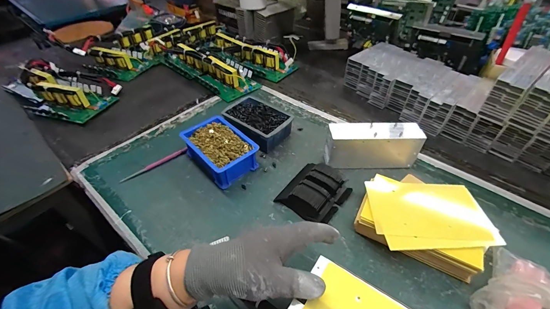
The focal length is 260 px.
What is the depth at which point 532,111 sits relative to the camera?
0.461 meters

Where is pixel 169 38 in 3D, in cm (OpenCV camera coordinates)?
(-37.3, -41.1, 91.1)

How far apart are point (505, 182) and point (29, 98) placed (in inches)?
44.49

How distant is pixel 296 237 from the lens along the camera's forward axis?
28.6cm

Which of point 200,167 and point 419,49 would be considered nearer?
point 200,167

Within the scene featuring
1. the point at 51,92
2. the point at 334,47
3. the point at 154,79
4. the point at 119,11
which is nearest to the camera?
the point at 51,92

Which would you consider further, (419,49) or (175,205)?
(419,49)

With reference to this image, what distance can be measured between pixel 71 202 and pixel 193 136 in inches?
12.29

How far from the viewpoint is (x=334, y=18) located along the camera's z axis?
85.6 centimetres

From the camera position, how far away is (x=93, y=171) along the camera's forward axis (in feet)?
1.704

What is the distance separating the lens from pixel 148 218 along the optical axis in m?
0.443

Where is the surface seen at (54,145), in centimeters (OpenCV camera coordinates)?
(-49.9, -2.1, 58.4)

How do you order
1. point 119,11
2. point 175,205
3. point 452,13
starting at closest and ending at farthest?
point 175,205, point 452,13, point 119,11

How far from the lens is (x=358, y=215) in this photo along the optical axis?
40.6cm

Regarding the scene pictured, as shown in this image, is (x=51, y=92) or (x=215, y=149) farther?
(x=51, y=92)

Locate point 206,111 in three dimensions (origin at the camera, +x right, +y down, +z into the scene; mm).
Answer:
(-182, -114, 685)

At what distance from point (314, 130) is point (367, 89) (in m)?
0.220

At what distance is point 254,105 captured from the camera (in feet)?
1.990

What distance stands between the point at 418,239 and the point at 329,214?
0.137 m

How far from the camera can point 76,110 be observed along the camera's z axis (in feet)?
2.162

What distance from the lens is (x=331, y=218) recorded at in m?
0.441

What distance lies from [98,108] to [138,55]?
290mm

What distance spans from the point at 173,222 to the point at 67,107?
0.500 metres
